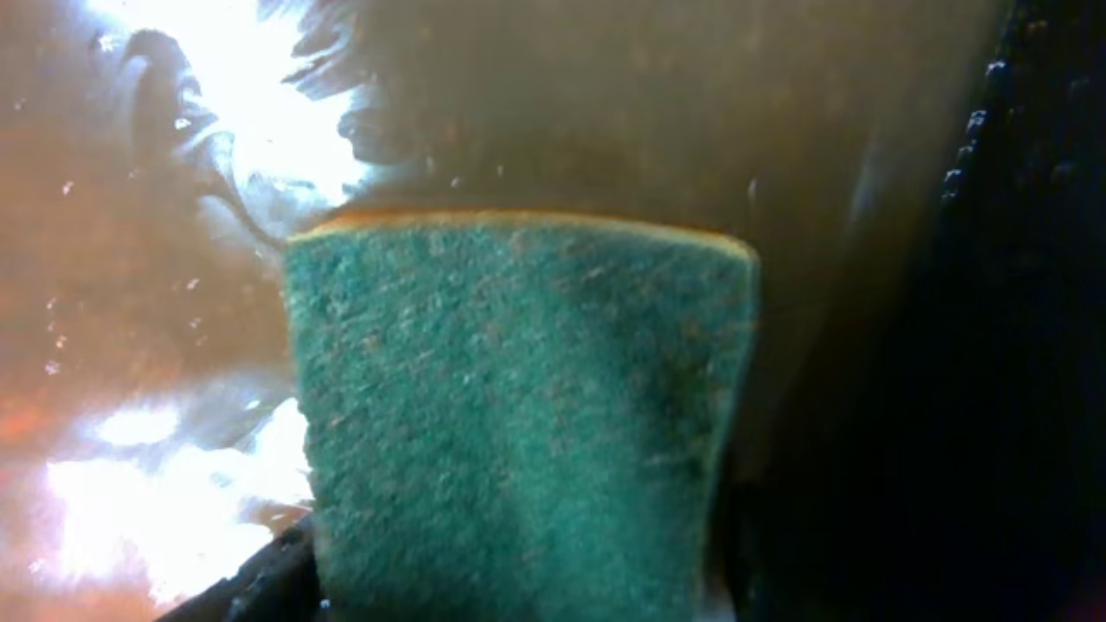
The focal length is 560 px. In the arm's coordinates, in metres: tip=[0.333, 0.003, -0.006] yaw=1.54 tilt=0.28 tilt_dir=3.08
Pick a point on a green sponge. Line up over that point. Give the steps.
Green sponge: at (519, 415)
Going straight down, the gripper lands at: (548, 511)
Gap right in the picture: about -0.004 m
Gap up in the picture: about 0.025 m
Picture right, in the arm's axes = (cos(yaw), sin(yaw)) = (cos(1.54), sin(1.54)) = (0.031, 1.000)
Picture up, in the arm's axes = (-sin(yaw), cos(yaw)) = (-1.000, 0.031)
Move = gap right * picture right + gap up * picture up = -0.004 * (0.031, 1.000) + 0.025 * (-1.000, 0.031) = (-0.025, -0.003) m
Target = tip + move = (0.333, 0.003) + (-0.025, -0.003) = (0.308, 0.000) m
Length of the move = sqrt((-0.025)^2 + (-0.003)^2) = 0.025 m
Lined up before the move (within 0.02 m)? 0.025 >= 0.02, so no
